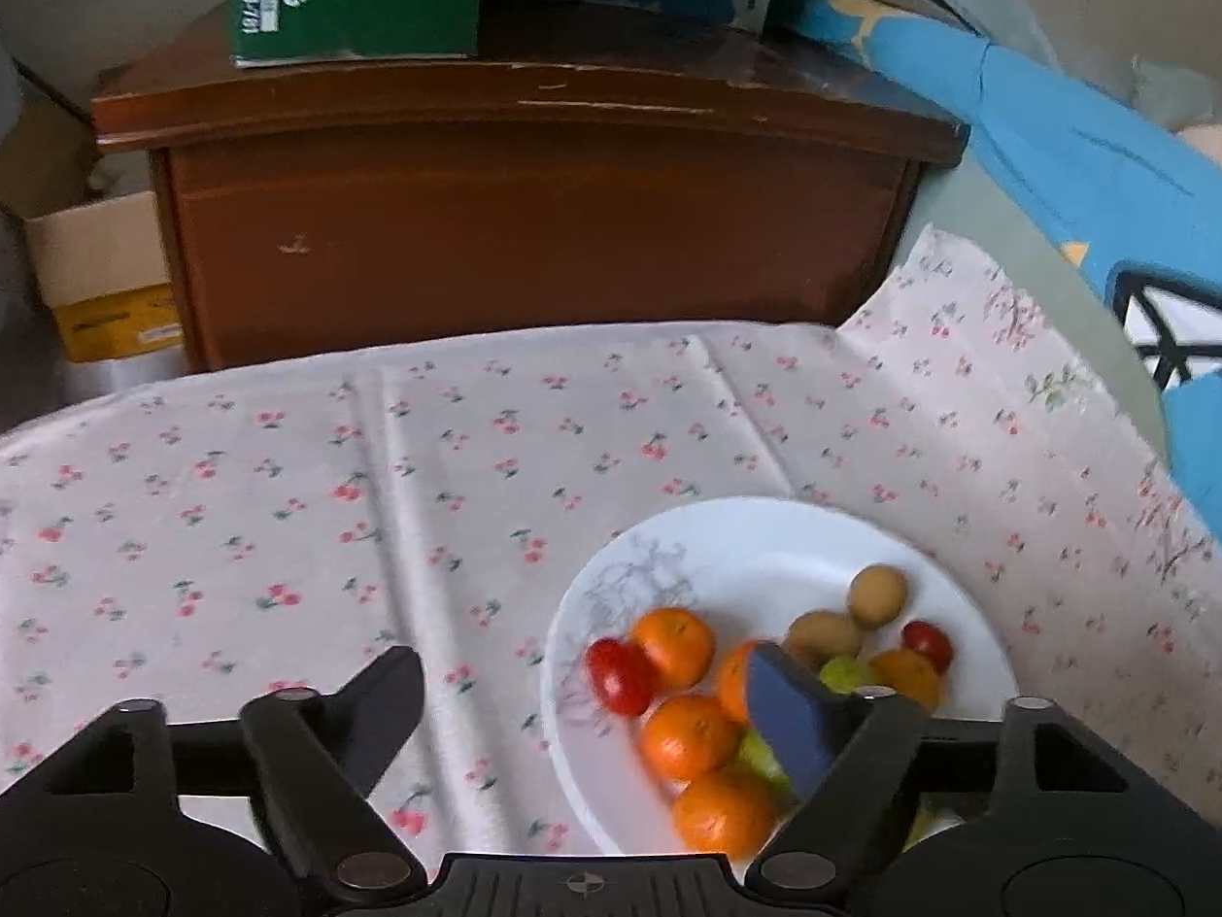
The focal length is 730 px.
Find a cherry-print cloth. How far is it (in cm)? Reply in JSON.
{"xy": [211, 542], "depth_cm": 28.7}
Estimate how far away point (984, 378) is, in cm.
38.3
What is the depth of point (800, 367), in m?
0.43
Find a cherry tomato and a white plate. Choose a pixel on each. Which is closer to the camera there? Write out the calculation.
Cherry tomato: pixel (622, 673), depth: about 24.4 cm
White plate: pixel (745, 564), depth: about 31.2 cm
Comparison: 24.4 < 31.2
Closer to the camera: cherry tomato
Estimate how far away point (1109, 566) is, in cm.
31.1
